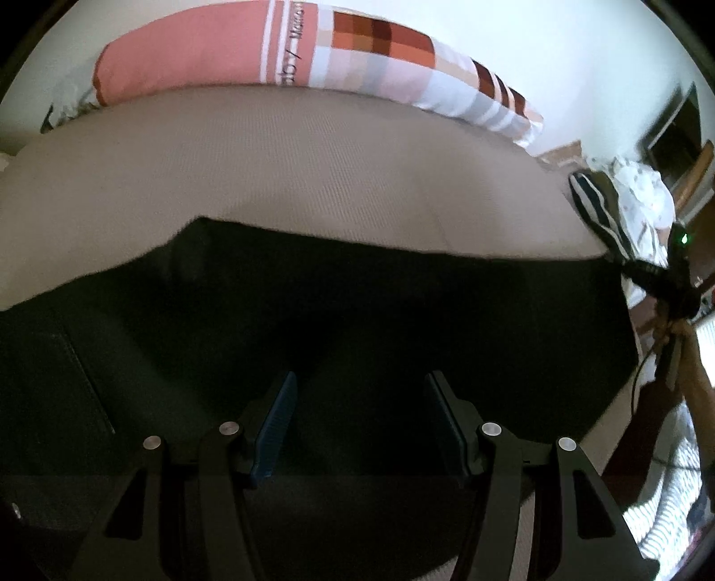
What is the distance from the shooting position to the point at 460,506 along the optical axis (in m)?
0.129

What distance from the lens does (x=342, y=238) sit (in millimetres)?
204

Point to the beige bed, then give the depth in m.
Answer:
[268,179], 0.213 m

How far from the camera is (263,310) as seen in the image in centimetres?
15.5

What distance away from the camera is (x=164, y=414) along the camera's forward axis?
11.0cm

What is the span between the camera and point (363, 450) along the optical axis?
0.136 meters

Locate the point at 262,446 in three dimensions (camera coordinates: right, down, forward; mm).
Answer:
(-29, 44, 73)

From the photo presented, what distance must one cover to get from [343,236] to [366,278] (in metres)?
0.043

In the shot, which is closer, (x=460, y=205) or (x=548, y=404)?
(x=548, y=404)

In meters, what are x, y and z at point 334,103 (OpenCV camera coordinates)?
(-0.035, -0.287, 0.323)

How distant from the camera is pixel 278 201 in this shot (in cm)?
20.4

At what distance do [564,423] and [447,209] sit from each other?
0.798 ft

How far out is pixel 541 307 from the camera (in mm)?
238

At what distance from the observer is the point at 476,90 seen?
1.171 feet

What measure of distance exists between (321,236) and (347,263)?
0.108ft

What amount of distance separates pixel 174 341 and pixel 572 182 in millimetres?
937

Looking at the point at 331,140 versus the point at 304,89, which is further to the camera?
the point at 304,89

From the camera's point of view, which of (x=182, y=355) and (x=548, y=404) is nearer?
(x=182, y=355)
